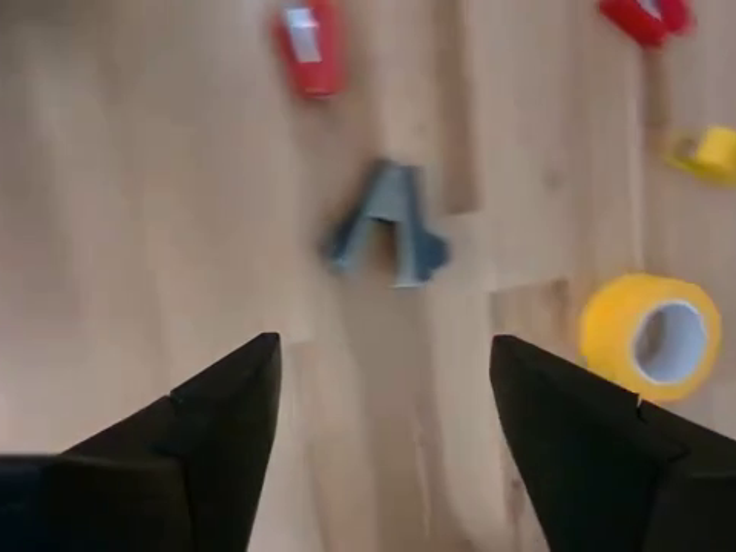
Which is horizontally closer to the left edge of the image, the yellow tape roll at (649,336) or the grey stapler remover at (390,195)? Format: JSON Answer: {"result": "the grey stapler remover"}
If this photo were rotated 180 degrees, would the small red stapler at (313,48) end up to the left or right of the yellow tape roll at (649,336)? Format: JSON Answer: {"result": "right"}
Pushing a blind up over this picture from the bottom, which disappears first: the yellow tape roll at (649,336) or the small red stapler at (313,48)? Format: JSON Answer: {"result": "the yellow tape roll"}
